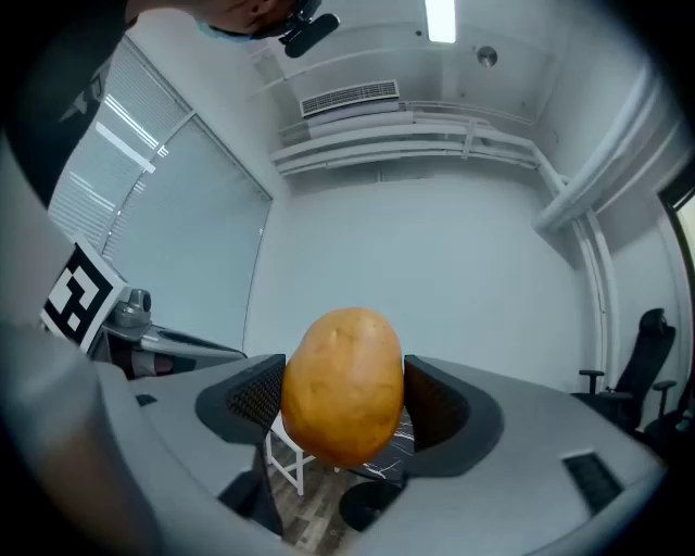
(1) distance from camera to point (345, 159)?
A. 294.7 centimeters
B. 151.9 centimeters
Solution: B
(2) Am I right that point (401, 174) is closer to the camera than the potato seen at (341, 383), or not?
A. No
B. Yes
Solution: A
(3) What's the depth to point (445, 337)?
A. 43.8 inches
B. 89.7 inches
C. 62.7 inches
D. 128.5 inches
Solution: A
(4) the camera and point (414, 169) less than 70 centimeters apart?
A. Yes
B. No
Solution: B
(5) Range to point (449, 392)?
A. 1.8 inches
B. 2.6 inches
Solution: A
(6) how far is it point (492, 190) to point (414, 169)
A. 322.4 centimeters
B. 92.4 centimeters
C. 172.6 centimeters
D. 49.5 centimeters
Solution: B
